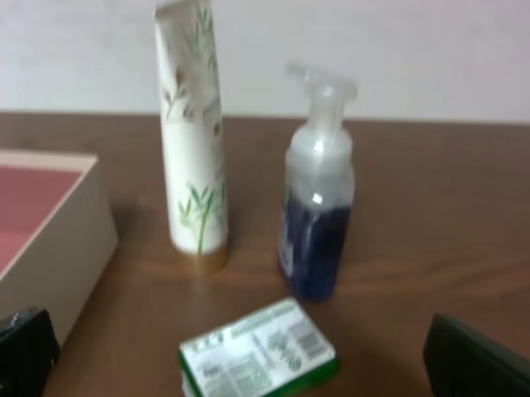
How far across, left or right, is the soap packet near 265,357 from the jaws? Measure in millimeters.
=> 19 mm right
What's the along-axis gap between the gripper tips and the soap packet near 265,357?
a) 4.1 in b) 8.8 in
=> a
